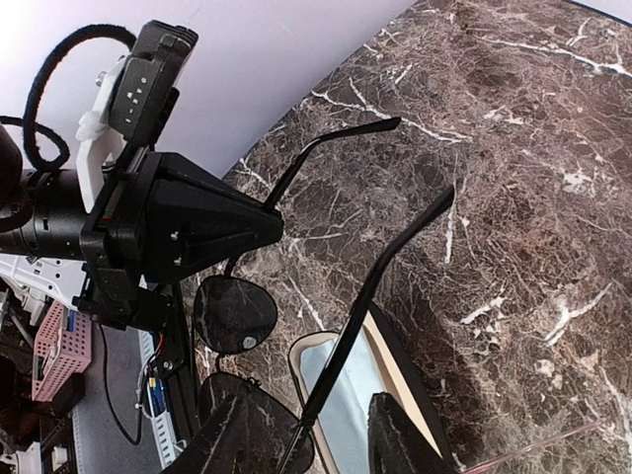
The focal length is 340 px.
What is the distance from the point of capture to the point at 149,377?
0.46 m

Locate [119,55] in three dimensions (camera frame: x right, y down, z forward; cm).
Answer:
(-28.4, -27.6, 40.9)

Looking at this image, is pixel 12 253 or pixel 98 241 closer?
pixel 98 241

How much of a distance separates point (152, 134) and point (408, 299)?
0.24 meters

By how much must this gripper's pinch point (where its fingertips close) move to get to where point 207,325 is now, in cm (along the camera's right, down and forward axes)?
(-5.9, -0.1, 9.5)

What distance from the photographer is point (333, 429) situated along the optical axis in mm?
246

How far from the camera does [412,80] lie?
39.1 cm

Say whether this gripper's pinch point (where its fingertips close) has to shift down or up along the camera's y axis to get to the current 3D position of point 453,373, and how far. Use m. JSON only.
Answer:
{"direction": "down", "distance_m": 0.055}

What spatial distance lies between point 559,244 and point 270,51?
47.9 centimetres

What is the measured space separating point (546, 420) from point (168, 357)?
45.5 cm

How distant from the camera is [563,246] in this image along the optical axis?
0.22m

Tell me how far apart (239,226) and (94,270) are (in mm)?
83

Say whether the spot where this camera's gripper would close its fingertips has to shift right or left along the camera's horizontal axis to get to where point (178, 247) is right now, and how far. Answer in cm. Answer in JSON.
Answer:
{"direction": "left", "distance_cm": 7.2}

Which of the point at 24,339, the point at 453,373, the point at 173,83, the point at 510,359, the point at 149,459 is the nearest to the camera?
the point at 173,83

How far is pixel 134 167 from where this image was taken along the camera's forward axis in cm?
16.9

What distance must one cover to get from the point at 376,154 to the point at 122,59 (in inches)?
12.11

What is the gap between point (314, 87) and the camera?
0.51 metres

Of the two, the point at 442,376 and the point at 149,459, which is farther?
the point at 149,459

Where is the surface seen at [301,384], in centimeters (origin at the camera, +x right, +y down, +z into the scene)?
(-0.5, 12.1, 26.2)

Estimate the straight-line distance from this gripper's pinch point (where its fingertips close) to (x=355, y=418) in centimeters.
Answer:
19.3

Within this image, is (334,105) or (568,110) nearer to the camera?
(568,110)

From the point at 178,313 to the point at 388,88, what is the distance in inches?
17.12

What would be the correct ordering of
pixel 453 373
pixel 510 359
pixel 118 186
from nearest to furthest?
1. pixel 118 186
2. pixel 510 359
3. pixel 453 373

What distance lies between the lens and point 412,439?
0.07m

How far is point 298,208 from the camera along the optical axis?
16.36 inches

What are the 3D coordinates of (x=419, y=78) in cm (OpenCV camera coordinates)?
(14.3, -20.4, 38.5)

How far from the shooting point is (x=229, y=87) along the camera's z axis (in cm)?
50.1
